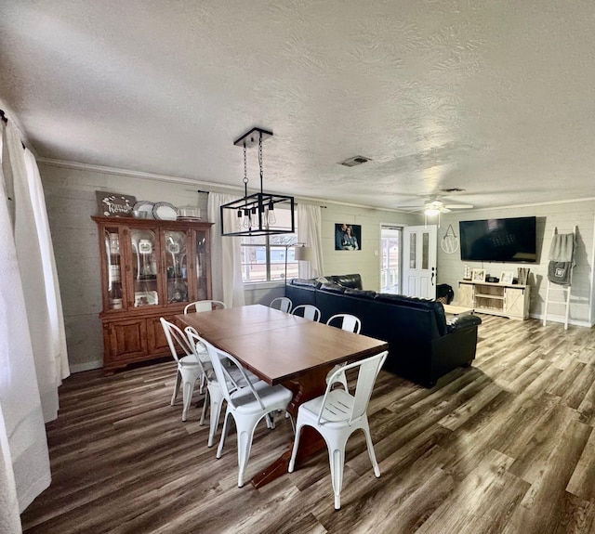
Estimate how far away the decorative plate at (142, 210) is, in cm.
379.7
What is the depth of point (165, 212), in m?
3.889
